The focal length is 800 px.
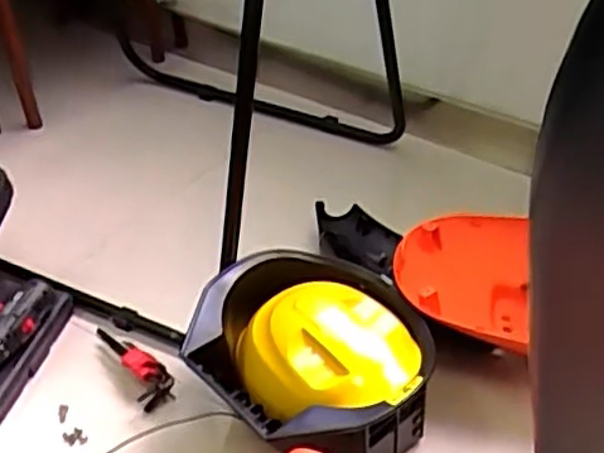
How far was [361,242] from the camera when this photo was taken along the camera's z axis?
1241 mm

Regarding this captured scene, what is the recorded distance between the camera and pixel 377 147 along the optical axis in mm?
1474

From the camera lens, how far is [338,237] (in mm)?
1237

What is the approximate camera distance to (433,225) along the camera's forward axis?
1.11m

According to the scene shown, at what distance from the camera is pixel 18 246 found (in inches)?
59.08

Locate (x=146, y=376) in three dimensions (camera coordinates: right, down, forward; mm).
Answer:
(-205, 200, 1076)

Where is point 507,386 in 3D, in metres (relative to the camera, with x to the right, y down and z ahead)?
(0.280, 0.218, 1.069)

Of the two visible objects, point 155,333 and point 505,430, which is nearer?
point 505,430

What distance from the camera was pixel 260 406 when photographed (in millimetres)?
943

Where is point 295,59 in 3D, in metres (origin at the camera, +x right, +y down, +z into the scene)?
(-0.011, -0.336, 1.658)

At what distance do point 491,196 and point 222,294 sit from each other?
585 mm

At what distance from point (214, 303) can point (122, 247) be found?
0.48 meters

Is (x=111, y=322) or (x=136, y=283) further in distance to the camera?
(x=136, y=283)

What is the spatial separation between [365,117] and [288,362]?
0.65m

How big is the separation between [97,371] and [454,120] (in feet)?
2.64

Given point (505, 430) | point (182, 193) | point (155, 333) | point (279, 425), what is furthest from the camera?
point (182, 193)

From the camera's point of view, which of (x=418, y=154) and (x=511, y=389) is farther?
(x=418, y=154)

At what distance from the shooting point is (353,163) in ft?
4.90

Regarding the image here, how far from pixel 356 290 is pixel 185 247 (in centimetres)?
46.0

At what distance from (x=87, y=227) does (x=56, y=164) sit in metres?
0.13

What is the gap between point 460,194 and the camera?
1.41 metres

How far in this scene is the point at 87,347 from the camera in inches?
44.62

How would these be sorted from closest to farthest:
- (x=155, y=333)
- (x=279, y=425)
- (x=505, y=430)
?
(x=279, y=425) → (x=505, y=430) → (x=155, y=333)
